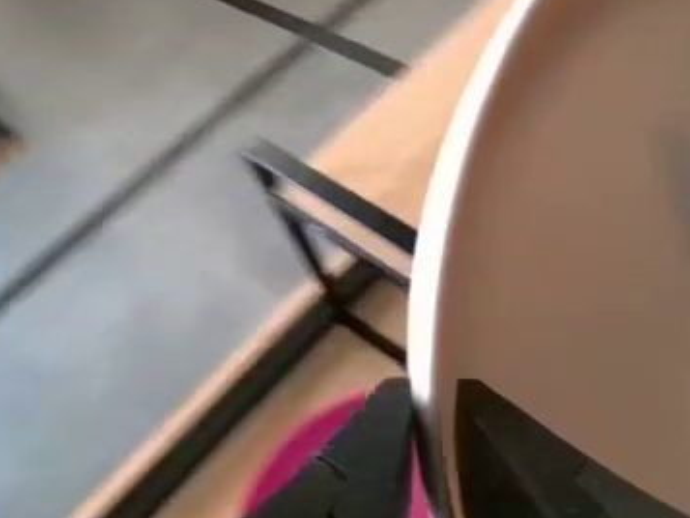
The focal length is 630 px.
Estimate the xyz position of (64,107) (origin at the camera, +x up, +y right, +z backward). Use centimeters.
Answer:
(51.9, -96.2, -225.2)

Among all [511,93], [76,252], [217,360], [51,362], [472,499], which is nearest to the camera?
[472,499]

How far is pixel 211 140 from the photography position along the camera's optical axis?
1.973 m

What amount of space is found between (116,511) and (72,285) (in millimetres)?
1499

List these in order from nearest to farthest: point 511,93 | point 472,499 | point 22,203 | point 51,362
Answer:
point 472,499 < point 511,93 < point 51,362 < point 22,203

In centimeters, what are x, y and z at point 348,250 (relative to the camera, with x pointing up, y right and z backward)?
(0.4, 0.2, -29.8)

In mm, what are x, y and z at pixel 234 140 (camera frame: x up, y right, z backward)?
(357, -330, -1948)

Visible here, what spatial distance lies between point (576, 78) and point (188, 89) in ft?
7.084

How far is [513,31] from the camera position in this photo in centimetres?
10.6

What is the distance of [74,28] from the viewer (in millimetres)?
2546

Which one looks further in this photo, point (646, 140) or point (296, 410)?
point (296, 410)

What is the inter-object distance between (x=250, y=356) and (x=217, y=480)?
0.082 meters

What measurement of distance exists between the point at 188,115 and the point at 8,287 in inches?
29.33

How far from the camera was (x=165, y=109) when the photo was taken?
6.947 ft

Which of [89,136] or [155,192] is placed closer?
[155,192]

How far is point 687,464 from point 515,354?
0.061 metres

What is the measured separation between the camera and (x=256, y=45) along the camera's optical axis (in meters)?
2.205

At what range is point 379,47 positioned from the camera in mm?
2049

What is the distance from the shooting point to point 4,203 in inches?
79.72

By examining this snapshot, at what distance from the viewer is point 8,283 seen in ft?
5.962

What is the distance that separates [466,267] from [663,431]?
7.0 centimetres

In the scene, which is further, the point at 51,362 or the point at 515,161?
the point at 51,362

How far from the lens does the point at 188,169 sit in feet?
6.299
